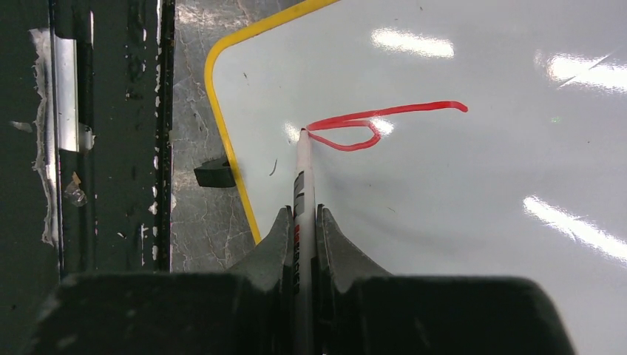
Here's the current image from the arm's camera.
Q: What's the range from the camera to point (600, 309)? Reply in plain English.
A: Point (600, 309) sits about 143 mm away.
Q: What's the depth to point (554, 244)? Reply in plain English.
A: Maybe 141 mm.
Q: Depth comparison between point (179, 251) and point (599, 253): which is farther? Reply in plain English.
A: Point (179, 251) is the more distant one.
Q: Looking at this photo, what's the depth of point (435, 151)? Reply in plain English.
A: Point (435, 151) sits about 149 mm away.
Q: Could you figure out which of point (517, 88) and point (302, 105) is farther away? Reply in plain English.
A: Point (302, 105).
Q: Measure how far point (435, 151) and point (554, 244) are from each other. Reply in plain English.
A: I'd say 66 mm.
